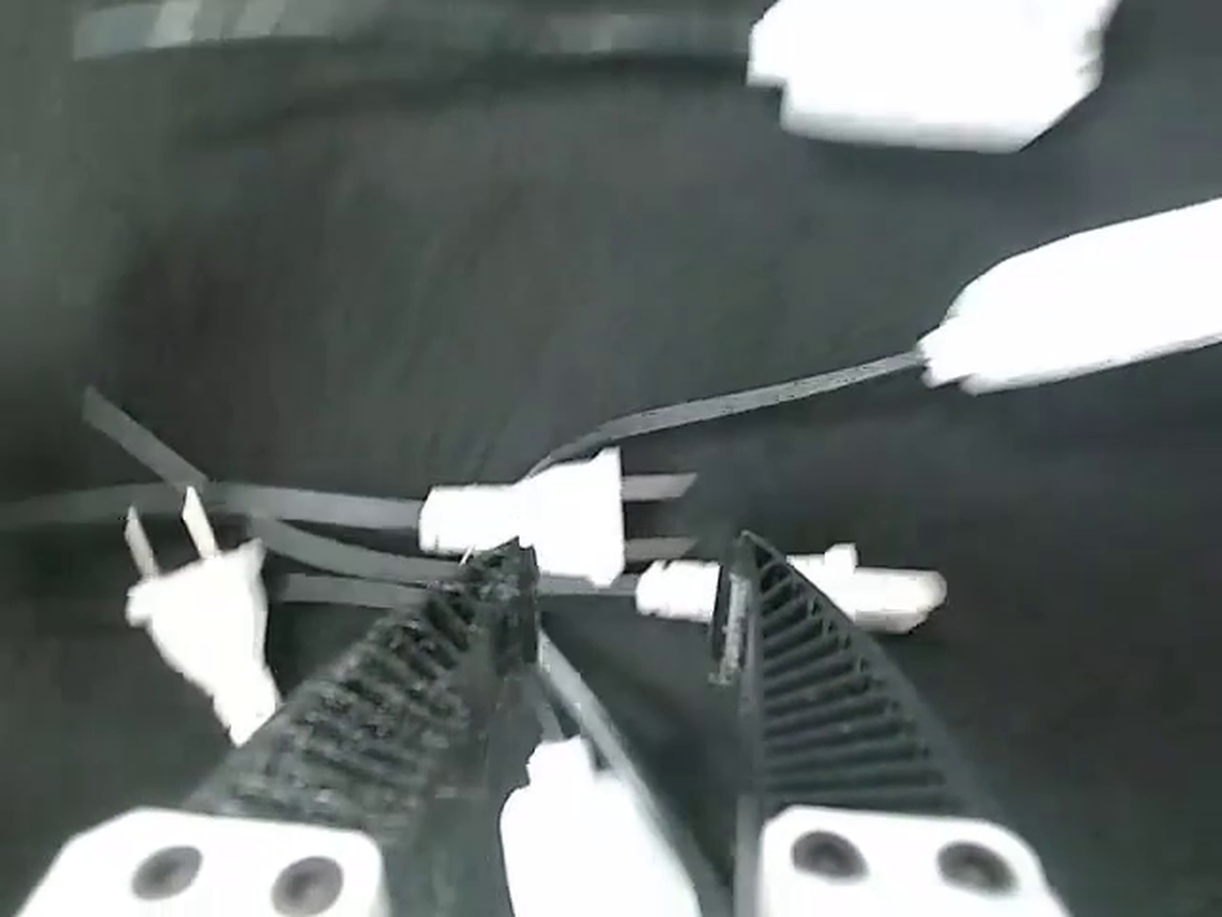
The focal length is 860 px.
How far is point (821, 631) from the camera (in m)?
0.110
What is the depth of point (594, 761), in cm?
17.2
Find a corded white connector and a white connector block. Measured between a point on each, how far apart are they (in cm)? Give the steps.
Corded white connector: pixel (201, 612), depth ≈ 17.9 cm
White connector block: pixel (566, 511), depth ≈ 17.3 cm
Gap in the image plane ≈ 7.8 cm
Depth gap = 17.9 − 17.3 = 0.6 cm
Total distance = √(gap in the image plane² + depth gap²) = √(7.8² + 0.6²) = 7.8 cm
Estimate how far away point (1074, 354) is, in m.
0.154
